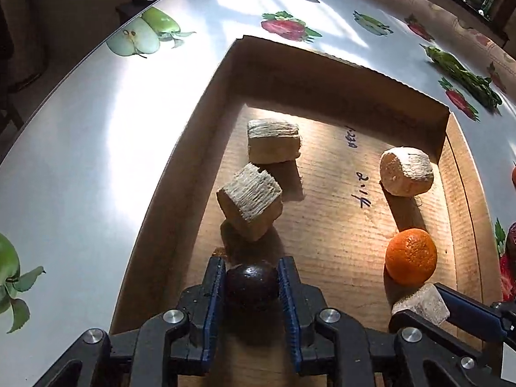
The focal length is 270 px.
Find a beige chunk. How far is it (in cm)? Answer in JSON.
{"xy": [249, 201], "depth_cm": 12.2}
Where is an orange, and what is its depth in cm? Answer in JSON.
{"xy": [411, 253], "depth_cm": 12.4}
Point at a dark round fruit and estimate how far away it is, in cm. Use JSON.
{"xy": [249, 285], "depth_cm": 11.4}
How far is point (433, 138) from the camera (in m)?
0.21
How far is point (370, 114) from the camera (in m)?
0.21
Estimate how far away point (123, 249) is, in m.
0.13
